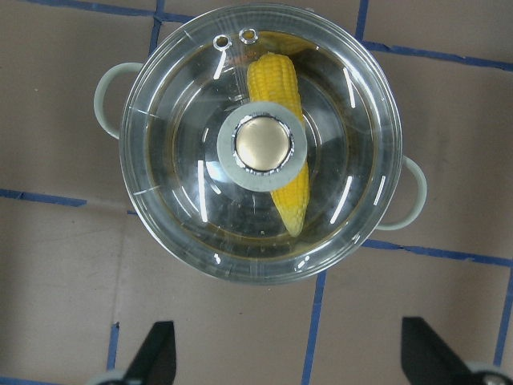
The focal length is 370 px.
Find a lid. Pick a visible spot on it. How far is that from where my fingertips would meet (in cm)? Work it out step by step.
Where the fingertips would meet: at (286, 329), depth ≈ 16.0 cm
Lid: at (260, 164), depth ≈ 25.4 cm
Ahead = object depth - fingertip depth = 25.4 - 16.0 = 9.4 cm
Right of the fingertips ≈ -1.1 cm
Down from the fingertips ≈ -7.7 cm
Distance = √(ahead² + right² + down²) = √(9.4² + (-1.1)² + (-7.7)²) = 12.2 cm
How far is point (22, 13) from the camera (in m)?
0.436
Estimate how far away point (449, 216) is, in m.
0.450
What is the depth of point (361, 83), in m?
0.319
